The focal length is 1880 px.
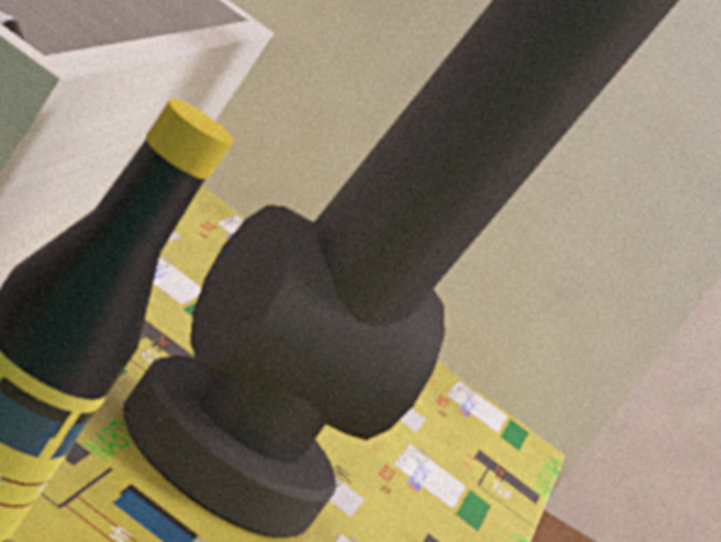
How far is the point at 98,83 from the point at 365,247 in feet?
0.890

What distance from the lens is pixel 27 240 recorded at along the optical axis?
2.740 ft

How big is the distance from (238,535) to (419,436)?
0.366 m

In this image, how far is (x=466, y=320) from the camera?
1.572m

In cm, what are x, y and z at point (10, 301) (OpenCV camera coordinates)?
(-13.7, 1.2, 73.3)

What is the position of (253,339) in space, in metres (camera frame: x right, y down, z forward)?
(-0.057, 0.036, 0.998)

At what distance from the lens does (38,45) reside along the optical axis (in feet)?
3.554

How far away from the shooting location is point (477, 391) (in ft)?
5.165

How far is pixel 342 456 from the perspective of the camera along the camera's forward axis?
4.052 ft

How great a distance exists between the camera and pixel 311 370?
3.337 ft

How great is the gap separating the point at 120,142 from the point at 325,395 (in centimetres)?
21.7

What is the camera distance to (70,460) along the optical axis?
975mm

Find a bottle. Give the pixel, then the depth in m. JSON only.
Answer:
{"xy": [27, 380], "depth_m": 0.730}

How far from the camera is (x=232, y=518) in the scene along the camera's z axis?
102.6 centimetres
